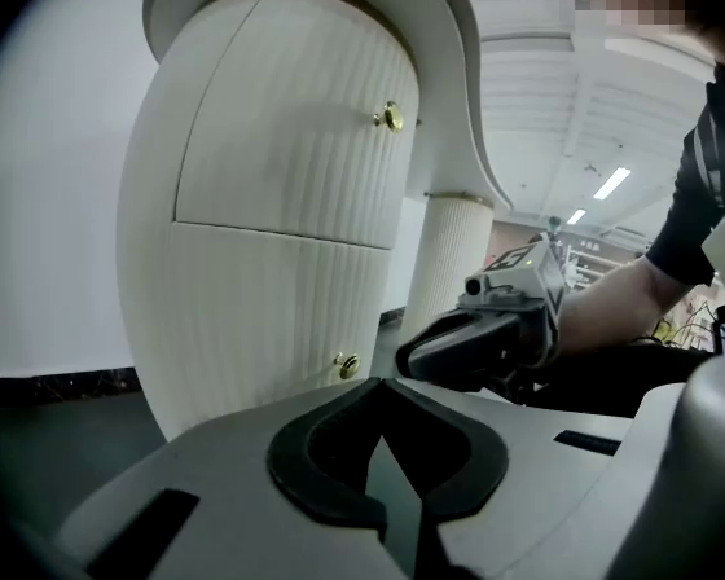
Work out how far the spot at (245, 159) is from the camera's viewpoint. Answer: 0.100 m
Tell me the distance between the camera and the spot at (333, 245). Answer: 0.155 m
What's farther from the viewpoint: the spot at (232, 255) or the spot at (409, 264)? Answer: The spot at (409, 264)
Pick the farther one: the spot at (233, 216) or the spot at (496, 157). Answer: The spot at (496, 157)
